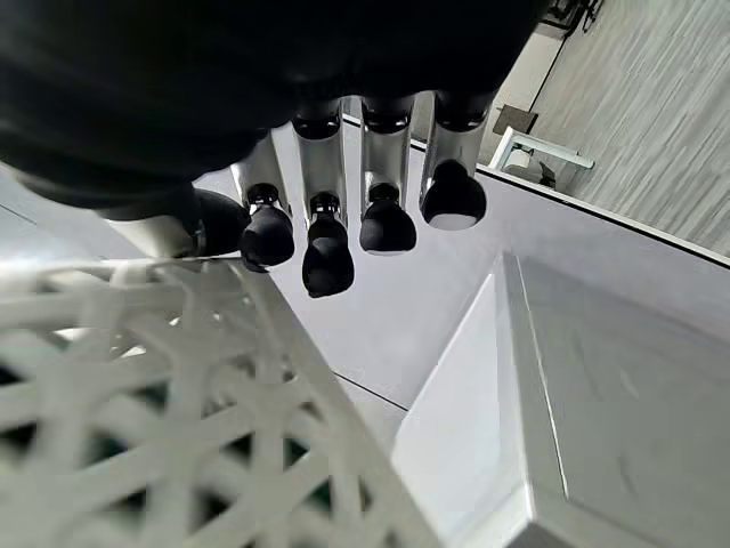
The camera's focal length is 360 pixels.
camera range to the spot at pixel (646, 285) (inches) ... 25.0
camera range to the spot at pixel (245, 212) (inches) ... 4.2
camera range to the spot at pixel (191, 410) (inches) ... 3.6
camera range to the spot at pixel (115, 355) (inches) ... 3.7
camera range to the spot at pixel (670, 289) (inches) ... 24.6
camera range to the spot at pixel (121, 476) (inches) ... 2.9
